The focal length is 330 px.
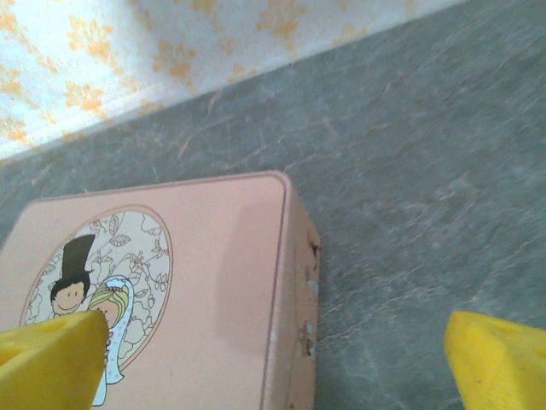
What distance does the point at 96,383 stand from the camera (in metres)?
0.089

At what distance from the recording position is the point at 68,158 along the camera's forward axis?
1.501 feet

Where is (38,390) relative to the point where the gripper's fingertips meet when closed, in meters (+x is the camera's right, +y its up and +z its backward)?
(-0.049, -0.004, 0.025)

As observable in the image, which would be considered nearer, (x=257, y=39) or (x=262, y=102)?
(x=262, y=102)

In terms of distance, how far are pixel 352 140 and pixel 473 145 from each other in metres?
0.097

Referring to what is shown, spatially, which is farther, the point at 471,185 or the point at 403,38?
the point at 403,38

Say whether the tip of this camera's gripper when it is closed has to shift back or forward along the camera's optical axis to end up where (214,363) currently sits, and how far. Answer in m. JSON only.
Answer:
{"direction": "forward", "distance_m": 0.066}

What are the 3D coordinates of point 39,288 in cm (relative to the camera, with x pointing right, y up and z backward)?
(-16.3, -5.9, -22.7)

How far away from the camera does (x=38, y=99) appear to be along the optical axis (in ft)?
1.472

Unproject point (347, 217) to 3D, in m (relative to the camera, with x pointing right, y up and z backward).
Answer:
(0.057, -0.012, -0.268)

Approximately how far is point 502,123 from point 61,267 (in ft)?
1.139

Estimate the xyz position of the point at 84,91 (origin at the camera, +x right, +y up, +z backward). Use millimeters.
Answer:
(-259, 148, -444)

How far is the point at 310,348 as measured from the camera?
21.2 cm

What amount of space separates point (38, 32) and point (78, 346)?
1.422ft

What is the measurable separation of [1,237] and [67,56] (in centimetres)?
24.1

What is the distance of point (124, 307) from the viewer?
195 mm

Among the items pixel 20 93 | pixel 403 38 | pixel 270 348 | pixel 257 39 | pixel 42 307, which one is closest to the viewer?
pixel 270 348

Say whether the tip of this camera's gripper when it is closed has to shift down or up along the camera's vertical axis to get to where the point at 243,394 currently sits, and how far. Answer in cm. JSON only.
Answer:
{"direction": "down", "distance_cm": 5.0}

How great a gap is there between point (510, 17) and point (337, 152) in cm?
21.0

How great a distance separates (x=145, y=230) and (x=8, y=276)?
0.121 metres

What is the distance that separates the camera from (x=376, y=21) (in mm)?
388

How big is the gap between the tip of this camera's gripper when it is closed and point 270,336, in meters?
0.069

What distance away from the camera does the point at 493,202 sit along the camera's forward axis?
23.5 cm

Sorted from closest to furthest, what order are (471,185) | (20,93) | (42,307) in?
(42,307), (471,185), (20,93)

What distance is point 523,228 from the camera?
22.0cm

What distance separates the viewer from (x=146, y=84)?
44.1cm
